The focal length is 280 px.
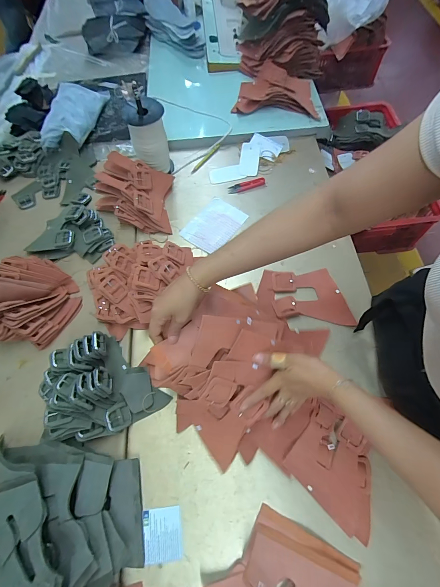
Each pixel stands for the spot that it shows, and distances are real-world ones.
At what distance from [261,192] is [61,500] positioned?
754mm

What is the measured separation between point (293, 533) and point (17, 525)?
43.0 centimetres

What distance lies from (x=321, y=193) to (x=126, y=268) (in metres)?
0.434

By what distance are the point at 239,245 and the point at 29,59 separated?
129.2 cm

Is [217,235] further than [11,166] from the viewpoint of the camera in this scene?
No

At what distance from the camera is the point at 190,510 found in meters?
0.472

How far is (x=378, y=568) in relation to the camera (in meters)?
0.430

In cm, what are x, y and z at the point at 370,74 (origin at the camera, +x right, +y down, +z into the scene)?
(75.3, -109.5, 141.2)

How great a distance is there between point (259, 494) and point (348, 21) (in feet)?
5.756

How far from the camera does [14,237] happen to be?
746 mm

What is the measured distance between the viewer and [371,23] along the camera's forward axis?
121.4 centimetres

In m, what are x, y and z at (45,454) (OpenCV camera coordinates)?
(-0.301, 0.279, 0.488)

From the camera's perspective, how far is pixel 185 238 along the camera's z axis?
703mm

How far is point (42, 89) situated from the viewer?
0.897 m

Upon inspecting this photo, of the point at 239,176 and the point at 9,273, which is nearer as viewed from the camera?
the point at 9,273

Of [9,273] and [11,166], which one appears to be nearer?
[9,273]

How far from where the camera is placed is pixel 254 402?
440mm

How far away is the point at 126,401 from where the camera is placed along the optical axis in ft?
1.724

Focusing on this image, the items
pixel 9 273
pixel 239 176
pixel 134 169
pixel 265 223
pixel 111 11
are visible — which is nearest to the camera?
pixel 265 223

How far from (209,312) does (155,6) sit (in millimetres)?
1161

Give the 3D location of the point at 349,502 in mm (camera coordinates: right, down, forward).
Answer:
(209, 338, 456)

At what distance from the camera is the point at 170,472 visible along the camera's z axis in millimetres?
499

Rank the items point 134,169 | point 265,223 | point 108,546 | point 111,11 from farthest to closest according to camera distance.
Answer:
point 111,11
point 134,169
point 108,546
point 265,223
